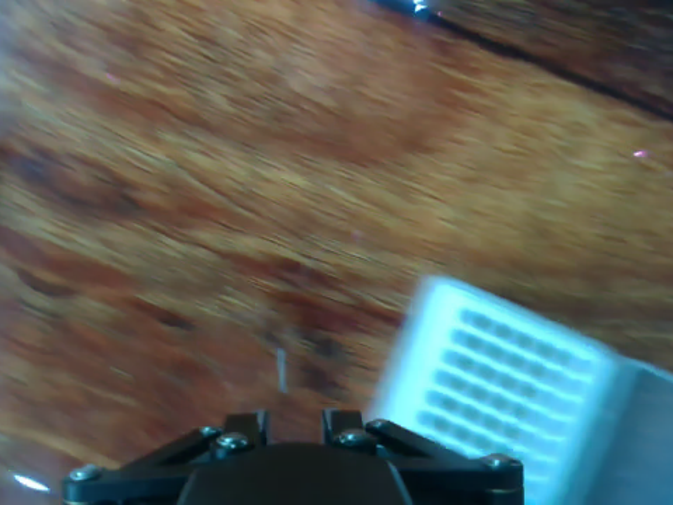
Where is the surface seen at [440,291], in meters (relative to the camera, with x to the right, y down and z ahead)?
(0.051, 0.019, 0.310)

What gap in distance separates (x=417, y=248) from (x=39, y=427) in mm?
242

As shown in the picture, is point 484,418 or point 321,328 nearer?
point 484,418

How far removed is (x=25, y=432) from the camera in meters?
0.36

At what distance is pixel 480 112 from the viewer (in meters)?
0.36

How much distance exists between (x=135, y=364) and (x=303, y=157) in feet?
0.51

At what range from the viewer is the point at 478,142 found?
358 mm

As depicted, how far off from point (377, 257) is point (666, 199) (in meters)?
0.16

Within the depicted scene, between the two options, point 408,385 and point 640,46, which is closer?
point 408,385

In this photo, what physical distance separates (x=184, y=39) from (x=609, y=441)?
1.069 feet

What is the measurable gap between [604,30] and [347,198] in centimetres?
16.8

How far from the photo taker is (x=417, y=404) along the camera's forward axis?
308 mm

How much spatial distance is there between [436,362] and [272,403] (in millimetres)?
108

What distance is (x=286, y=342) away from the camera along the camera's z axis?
36.3 centimetres

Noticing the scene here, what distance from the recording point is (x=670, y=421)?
0.36 meters

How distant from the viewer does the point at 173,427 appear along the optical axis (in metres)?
0.36

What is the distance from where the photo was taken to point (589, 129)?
1.176ft

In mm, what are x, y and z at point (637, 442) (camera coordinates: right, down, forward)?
(165, 105, 361)

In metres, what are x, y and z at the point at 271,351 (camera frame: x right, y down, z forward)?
(-0.038, 0.057, 0.363)

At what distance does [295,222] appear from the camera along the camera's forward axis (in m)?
0.36
